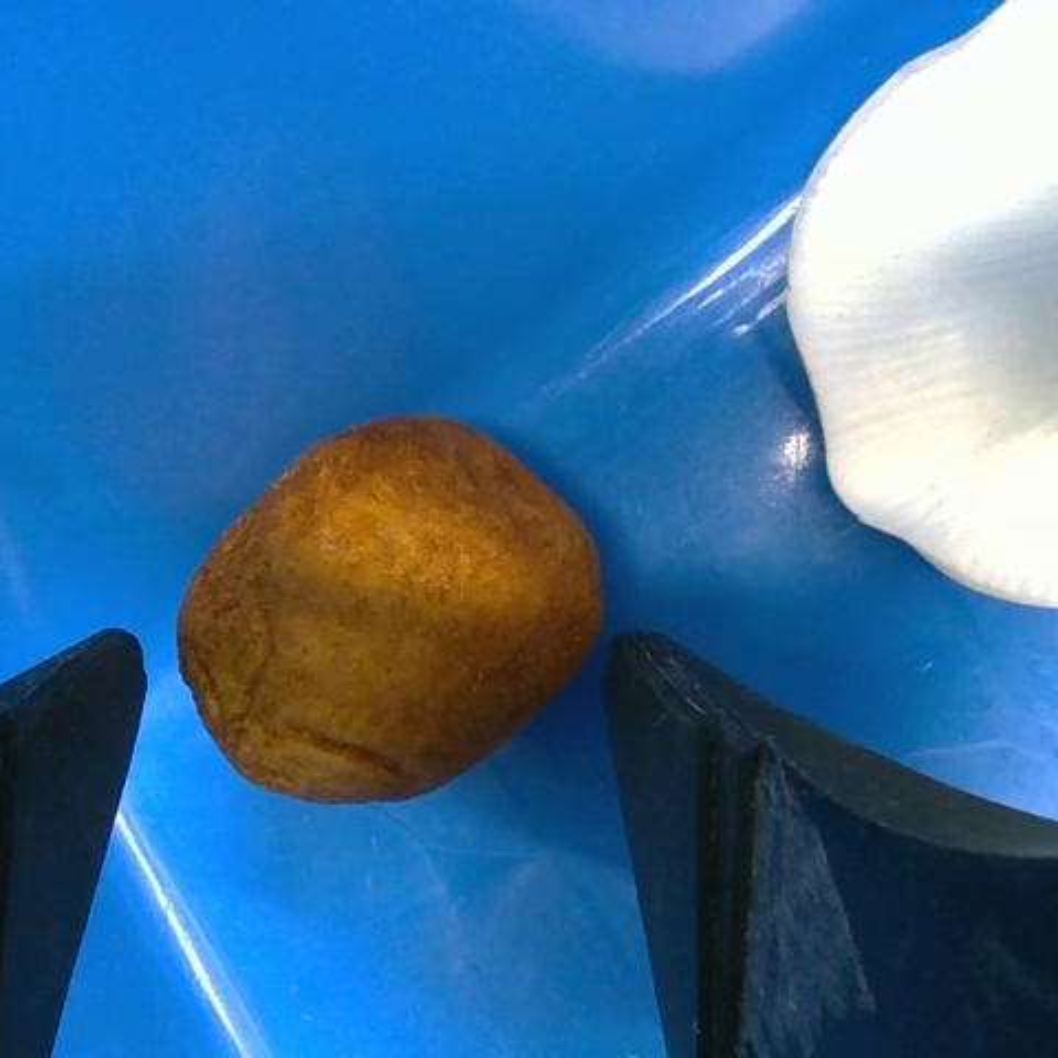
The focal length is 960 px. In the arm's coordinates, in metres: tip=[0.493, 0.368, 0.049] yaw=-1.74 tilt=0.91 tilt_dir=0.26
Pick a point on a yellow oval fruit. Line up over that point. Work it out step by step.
Yellow oval fruit: pixel (393, 600)
Going straight down, the gripper lands at: (371, 648)
Offset right in the picture ≈ 0.015 m
Offset up in the picture ≈ 0.012 m
Picture right, in the arm's axes = (cos(yaw), sin(yaw)) = (cos(-1.74), sin(-1.74)) = (-0.168, -0.986)
Picture up, in the arm's axes = (-sin(yaw), cos(yaw)) = (0.986, -0.168)
Move = offset right × picture right + offset up × picture up = 0.015 × (-0.168, -0.986) + 0.012 × (0.986, -0.168) = (0.009, -0.017) m
New position = tip + move = (0.493, 0.368) + (0.009, -0.017) = (0.502, 0.351) m
Length of the move = √(0.009² + (-0.017)²) = 0.019 m
Lined up before moving (within 0.02 m)? 0.019 < 0.02, so yes
